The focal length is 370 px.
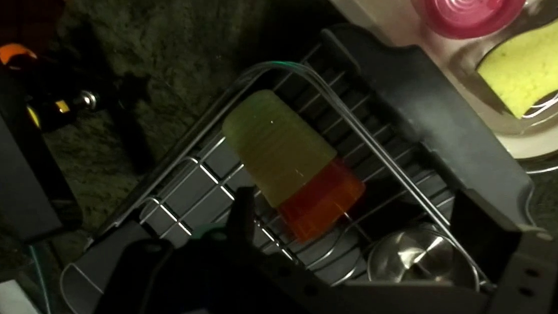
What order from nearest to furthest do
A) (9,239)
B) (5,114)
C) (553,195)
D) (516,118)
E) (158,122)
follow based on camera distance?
(5,114)
(553,195)
(516,118)
(158,122)
(9,239)

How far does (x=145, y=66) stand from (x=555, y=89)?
1.450 ft

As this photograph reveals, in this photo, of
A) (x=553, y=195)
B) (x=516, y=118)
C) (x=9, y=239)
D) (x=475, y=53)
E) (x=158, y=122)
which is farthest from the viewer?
(x=9, y=239)

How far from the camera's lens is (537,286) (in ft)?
0.281

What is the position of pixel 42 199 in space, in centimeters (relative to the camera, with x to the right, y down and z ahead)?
(-16.7, 3.0, 26.1)

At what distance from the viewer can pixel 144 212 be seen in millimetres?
468

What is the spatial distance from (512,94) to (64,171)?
0.590m

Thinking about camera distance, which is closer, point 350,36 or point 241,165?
point 350,36

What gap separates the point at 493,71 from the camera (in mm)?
374

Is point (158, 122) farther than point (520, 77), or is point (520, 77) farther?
point (158, 122)

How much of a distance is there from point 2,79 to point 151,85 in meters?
0.199

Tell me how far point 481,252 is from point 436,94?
0.738 feet

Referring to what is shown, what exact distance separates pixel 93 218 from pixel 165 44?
311 mm

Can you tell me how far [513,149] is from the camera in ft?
1.247

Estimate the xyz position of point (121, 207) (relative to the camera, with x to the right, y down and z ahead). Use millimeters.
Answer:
(-160, 51, 373)

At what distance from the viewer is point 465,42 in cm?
50.5

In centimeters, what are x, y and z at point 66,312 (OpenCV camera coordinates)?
(-38.4, 28.2, 66.5)

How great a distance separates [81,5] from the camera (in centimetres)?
43.4

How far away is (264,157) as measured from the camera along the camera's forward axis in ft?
1.013

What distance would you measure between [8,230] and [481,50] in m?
0.812

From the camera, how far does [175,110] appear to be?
0.451m

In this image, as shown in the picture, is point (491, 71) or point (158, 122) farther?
point (158, 122)

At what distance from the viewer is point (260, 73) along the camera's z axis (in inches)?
12.18
